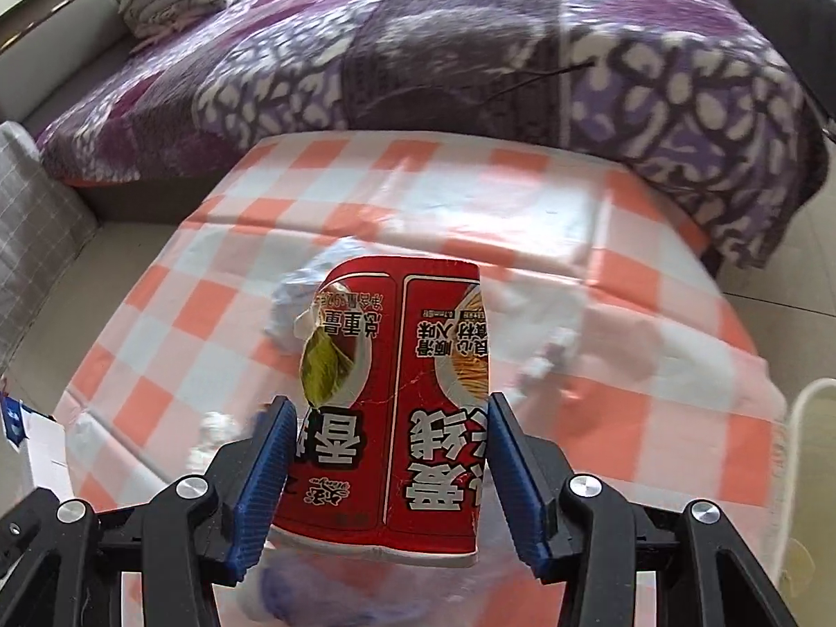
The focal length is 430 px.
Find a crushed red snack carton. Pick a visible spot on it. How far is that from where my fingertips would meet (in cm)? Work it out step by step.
Where the fingertips would meet: at (395, 418), depth ≈ 12.9 cm
Crushed red snack carton: at (385, 478), depth ≈ 9.8 cm
Forward = object depth − fingertip depth = 9.8 − 12.9 = -3.1 cm
Right of the fingertips ≈ -0.3 cm
Down from the fingertips ≈ 0.7 cm
Distance = √(forward² + right² + down²) = √((-3.1)² + (-0.3)² + 0.7²) = 3.2 cm
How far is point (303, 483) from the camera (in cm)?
9.8
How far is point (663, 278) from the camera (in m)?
0.274
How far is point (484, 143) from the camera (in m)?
0.408
